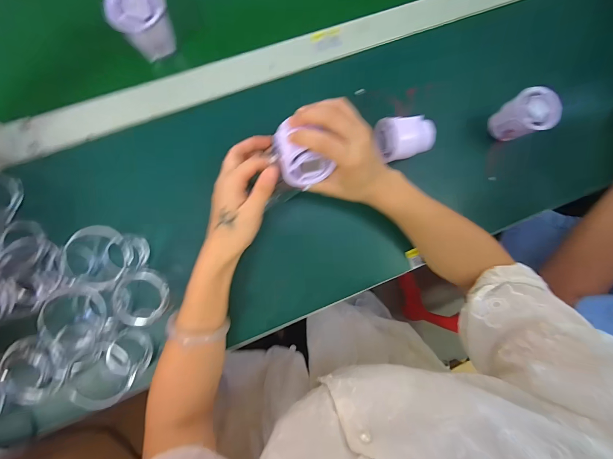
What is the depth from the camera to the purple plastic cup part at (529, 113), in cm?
36.1
